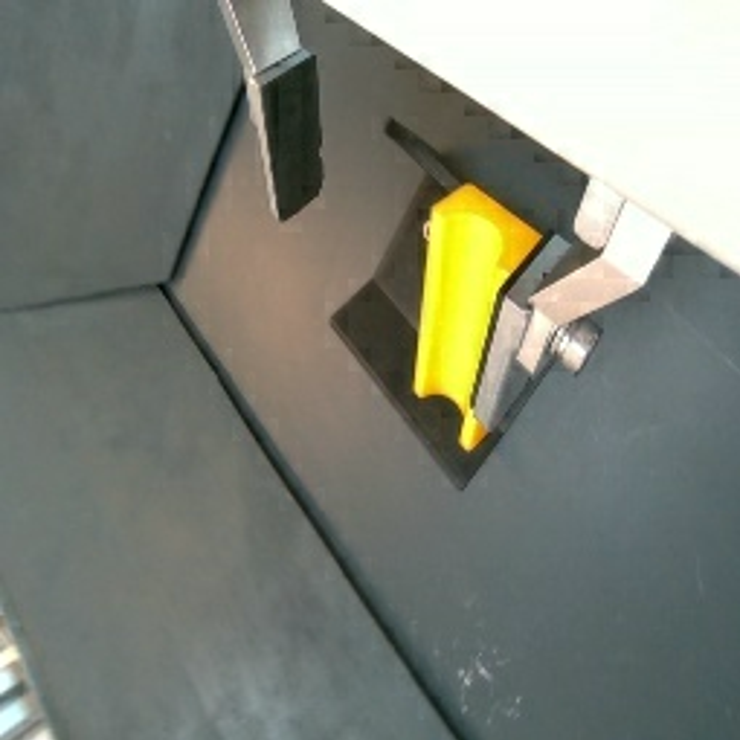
**Question:** The spot at pixel (486,689) is how far from the camera?
**Answer:** 12.4 inches

**Question:** How far away does the spot at pixel (114,401) sit from the point where this was shot?
**Answer:** 15.4 inches

**Question:** What's the depth to the spot at pixel (227,288)?
**Answer:** 15.6 inches

**Question:** please estimate depth for the spot at pixel (172,610)
**Answer:** 13.3 inches

**Question:** How far from the spot at pixel (216,564) is the spot at pixel (172,610)?
**Answer:** 1.5 inches

